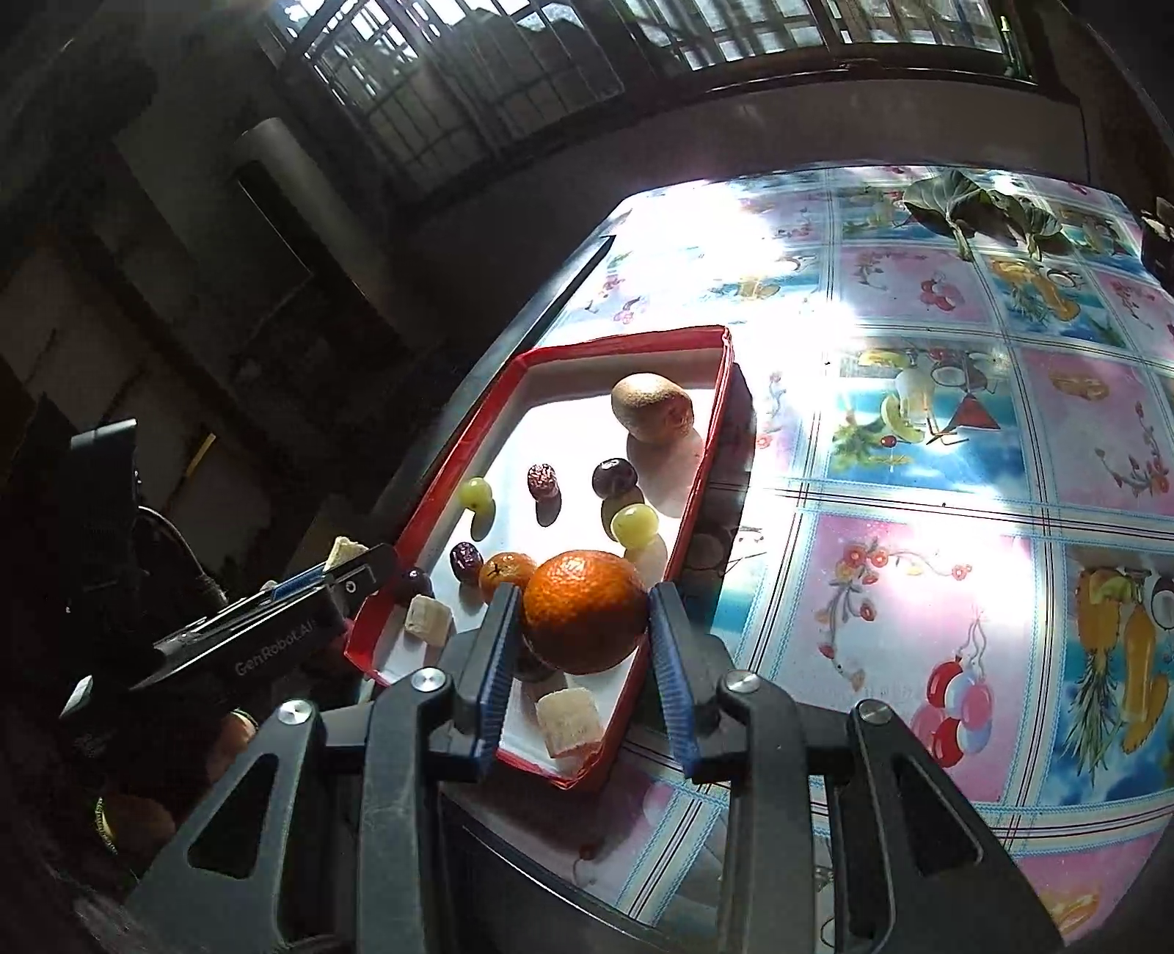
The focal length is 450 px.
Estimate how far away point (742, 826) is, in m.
0.047
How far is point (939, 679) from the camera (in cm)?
13.2
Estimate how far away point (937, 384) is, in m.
0.212
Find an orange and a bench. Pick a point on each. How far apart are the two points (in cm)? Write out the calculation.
Orange: pixel (585, 611), depth ≈ 11.1 cm
Bench: pixel (918, 558), depth ≈ 16.9 cm
Difference in the image plane ≈ 15.9 cm
Depth difference = 16.9 − 11.1 = 5.8 cm
Straight-line distance = √(difference in the image plane² + depth difference²) = √(15.9² + 5.8²) = 16.9 cm
